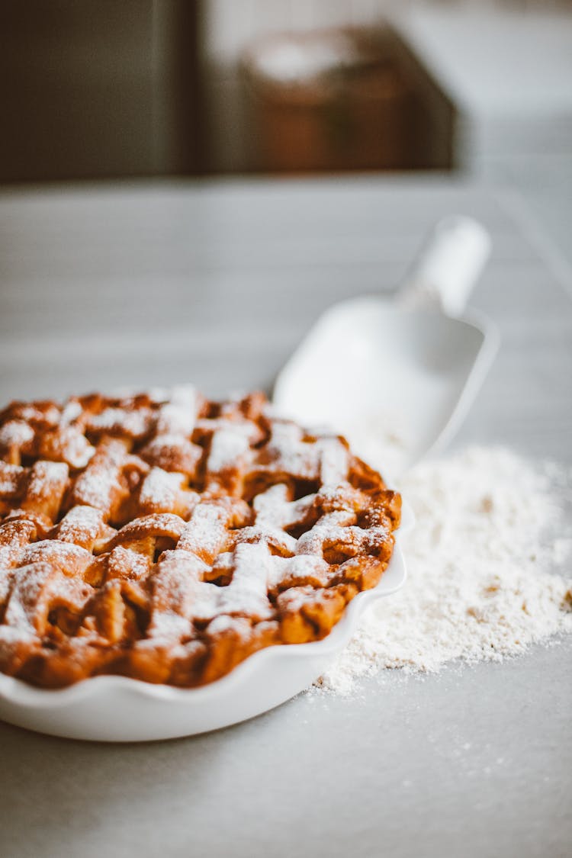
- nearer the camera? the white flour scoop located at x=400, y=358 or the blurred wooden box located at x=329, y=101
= white flour scoop
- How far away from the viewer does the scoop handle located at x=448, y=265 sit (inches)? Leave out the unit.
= 38
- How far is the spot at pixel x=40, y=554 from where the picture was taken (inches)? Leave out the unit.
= 26
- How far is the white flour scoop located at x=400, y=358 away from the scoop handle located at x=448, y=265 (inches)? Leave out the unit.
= 3
